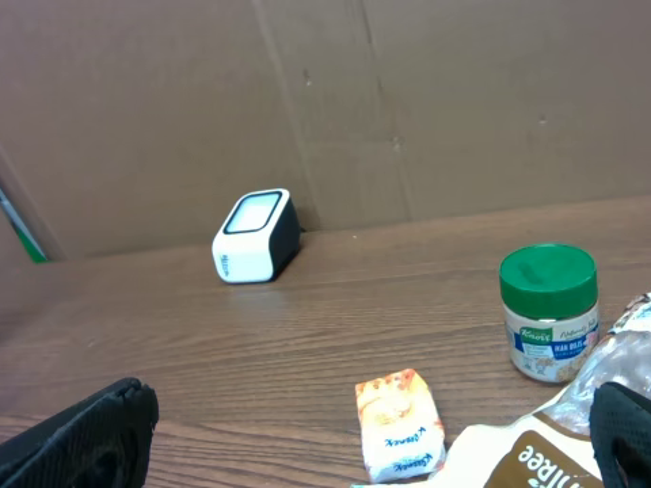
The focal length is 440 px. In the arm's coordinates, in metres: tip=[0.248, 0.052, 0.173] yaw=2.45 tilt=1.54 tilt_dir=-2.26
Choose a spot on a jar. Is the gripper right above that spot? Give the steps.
Jar: at (547, 311)
Where the gripper would land: below the picture
Offset right in the picture ≈ 0.086 m
Offset up in the picture ≈ 0.174 m
Picture right, in the arm's axes = (cos(yaw), sin(yaw)) = (cos(2.45), sin(2.45)) = (-0.770, 0.638)
Picture up, in the arm's axes = (-sin(yaw), cos(yaw)) = (-0.638, -0.770)
Move = offset right × picture right + offset up × picture up = 0.086 × (-0.770, 0.638) + 0.174 × (-0.638, -0.770) = (-0.177, -0.079) m
Goal = tip + move = (0.248, 0.052) + (-0.177, -0.079) = (0.071, -0.027) m
Length of the move = √((-0.177)² + (-0.079)²) = 0.194 m
Lined up (within 0.02 m)? 0.194 ≥ 0.02, so no
